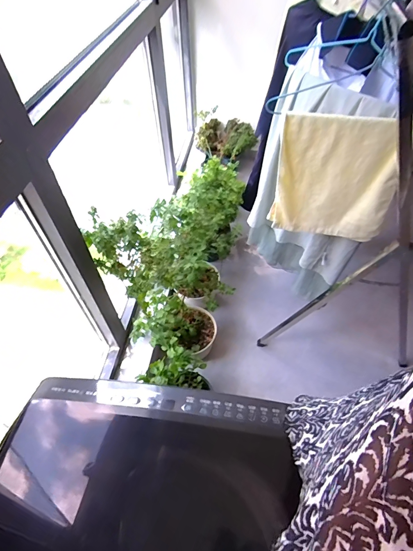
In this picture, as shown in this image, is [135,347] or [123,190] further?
[123,190]

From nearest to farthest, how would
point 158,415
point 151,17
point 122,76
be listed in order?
1. point 158,415
2. point 151,17
3. point 122,76

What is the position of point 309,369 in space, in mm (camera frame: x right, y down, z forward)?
(472, 431, 1499)

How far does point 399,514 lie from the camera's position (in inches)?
7.28

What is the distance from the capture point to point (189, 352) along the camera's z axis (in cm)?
130.4

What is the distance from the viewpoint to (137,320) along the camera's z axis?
137.0 cm

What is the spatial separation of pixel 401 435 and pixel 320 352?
1.441 metres

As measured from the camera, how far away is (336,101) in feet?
2.642

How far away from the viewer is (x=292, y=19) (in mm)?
1118

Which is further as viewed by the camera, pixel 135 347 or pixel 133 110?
pixel 133 110

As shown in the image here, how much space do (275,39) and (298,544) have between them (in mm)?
1905

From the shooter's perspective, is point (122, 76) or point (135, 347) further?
point (122, 76)

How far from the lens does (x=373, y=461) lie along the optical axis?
205mm

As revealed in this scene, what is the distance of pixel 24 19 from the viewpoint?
1714 mm

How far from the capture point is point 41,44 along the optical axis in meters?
1.805

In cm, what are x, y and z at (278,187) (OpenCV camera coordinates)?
(19.8, -24.1, 88.4)

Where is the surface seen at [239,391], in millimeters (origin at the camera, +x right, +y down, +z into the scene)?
(148, 510, 1453)

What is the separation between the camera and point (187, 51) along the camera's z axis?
1.810 m

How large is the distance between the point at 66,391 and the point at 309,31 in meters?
1.087

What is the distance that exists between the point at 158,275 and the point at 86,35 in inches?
61.57

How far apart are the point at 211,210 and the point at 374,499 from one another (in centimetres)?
138.1

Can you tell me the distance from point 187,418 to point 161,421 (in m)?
0.041

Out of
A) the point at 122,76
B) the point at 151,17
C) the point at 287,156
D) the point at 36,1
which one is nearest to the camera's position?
the point at 287,156
